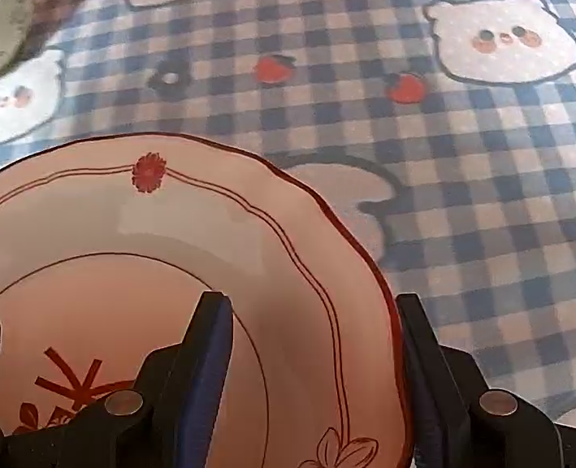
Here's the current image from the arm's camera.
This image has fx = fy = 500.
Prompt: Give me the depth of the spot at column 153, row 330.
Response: About 139 mm from the camera.

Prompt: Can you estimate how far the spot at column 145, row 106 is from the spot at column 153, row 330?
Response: I'd say 182 mm.

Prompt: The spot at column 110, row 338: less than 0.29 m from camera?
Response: Yep.

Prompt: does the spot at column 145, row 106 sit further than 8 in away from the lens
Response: Yep.

